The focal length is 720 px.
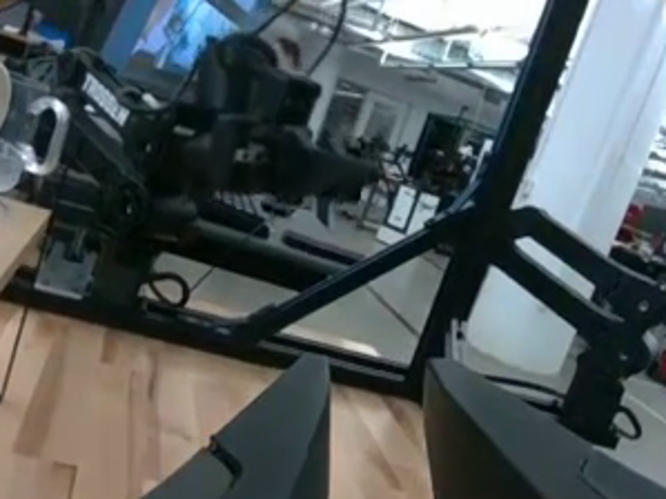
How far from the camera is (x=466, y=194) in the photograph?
2.673 feet

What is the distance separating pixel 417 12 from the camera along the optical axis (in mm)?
4733

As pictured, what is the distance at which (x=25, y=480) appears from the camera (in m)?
0.367

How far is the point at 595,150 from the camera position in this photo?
396.0 cm

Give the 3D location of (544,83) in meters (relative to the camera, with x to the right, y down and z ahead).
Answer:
(0.218, -0.171, 0.755)

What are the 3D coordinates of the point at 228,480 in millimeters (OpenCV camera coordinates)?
(-10, 22, 67)

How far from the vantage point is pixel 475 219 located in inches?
31.86

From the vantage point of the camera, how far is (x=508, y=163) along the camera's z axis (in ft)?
2.573

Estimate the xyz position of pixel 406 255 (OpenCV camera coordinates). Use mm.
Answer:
(84, 7, 836)

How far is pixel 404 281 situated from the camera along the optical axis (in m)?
0.857

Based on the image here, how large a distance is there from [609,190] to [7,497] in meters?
3.985

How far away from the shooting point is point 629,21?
3.865 meters

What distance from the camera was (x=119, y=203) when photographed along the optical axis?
0.711m
